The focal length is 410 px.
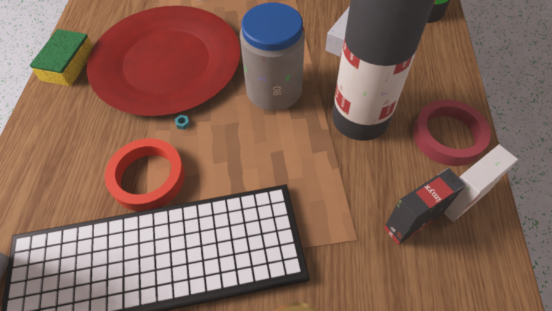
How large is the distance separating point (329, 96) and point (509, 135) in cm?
98.0

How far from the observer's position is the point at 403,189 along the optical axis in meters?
0.56

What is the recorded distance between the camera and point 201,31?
723mm

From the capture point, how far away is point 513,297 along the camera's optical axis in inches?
19.12

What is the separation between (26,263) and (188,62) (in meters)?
0.38

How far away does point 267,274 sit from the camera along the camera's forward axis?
48.5cm

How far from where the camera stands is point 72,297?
18.73 inches

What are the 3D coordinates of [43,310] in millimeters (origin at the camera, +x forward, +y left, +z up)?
(468, 266, -177)

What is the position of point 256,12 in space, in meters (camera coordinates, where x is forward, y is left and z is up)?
(0.551, 0.026, 0.193)

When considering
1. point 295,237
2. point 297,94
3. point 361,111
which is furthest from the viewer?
point 297,94

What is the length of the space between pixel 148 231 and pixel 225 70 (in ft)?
0.95

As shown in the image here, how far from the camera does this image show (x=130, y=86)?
66.2cm

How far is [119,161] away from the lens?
0.57m

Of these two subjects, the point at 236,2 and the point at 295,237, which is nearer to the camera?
the point at 295,237

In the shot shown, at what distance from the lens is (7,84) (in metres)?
1.51

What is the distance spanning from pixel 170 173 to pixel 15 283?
221 millimetres

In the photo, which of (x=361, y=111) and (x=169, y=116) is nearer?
(x=361, y=111)

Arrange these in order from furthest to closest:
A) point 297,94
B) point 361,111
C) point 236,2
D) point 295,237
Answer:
point 236,2 → point 297,94 → point 361,111 → point 295,237

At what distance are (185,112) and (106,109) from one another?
127mm

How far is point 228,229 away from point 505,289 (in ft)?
1.12

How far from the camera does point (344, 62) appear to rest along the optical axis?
0.52m

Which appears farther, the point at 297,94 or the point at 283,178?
the point at 297,94

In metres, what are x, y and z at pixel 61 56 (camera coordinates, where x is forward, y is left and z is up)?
(0.658, 0.345, 0.159)
